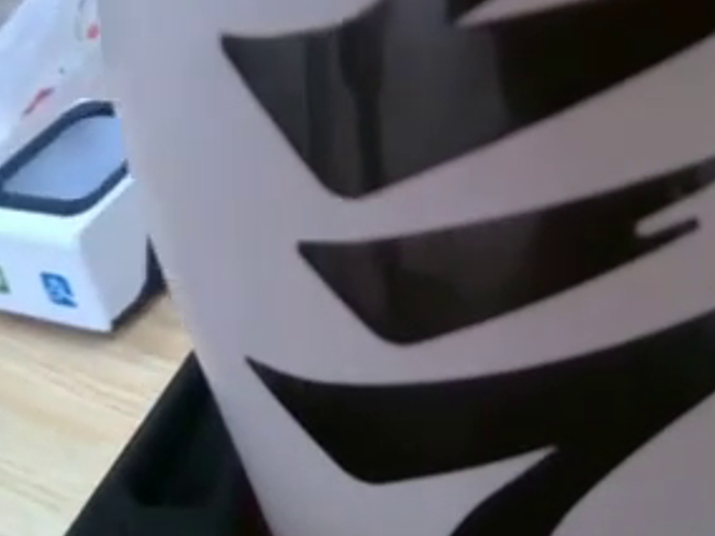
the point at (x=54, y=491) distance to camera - 33.1 centimetres
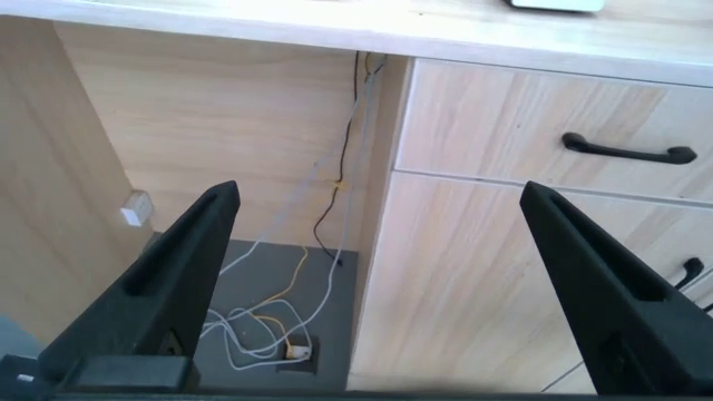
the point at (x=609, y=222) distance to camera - 40.9 centimetres
